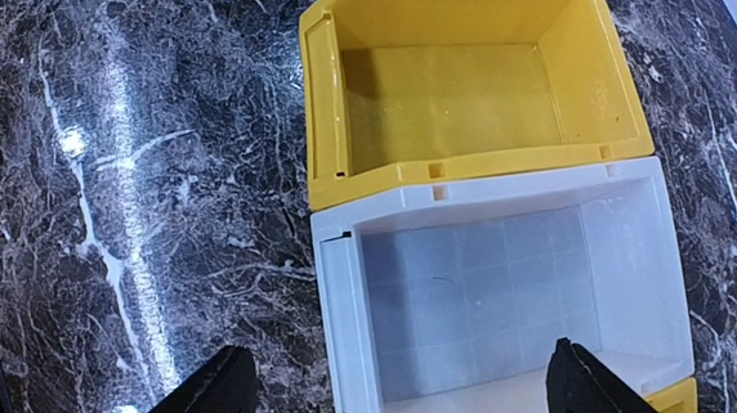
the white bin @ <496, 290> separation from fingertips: 170 mm.
